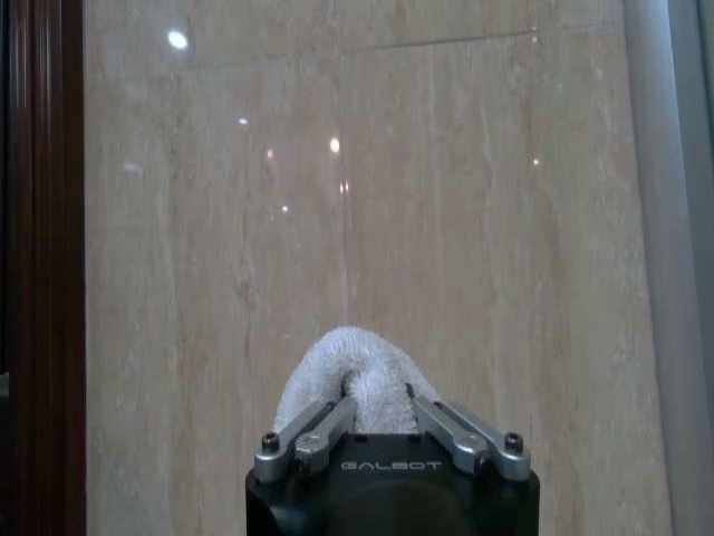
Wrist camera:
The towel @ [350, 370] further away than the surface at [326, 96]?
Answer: No.
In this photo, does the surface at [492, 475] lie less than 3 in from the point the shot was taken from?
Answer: No.
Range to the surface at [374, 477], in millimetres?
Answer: ~115 mm.
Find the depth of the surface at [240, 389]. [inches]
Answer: ~12.2 in.
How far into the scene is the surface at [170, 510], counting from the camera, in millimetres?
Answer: ~306 mm.
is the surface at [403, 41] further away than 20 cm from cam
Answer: Yes.
